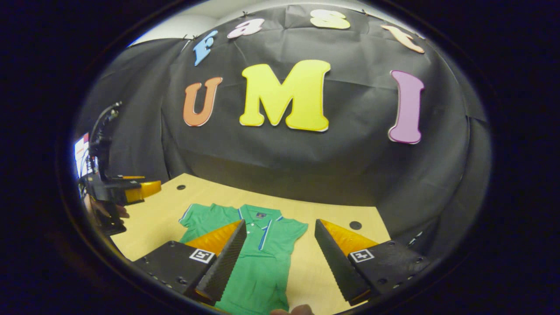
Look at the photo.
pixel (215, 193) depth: 60.1 centimeters
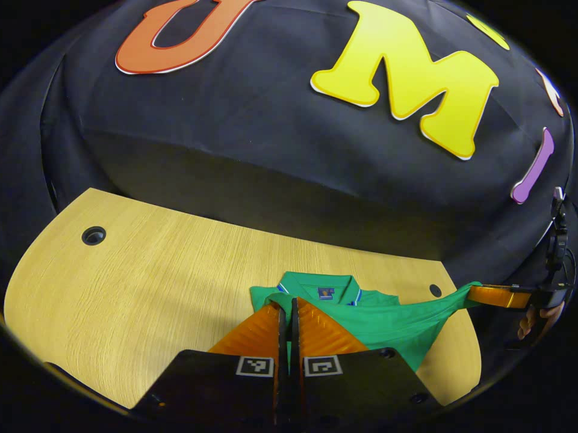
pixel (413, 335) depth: 20.6 centimeters
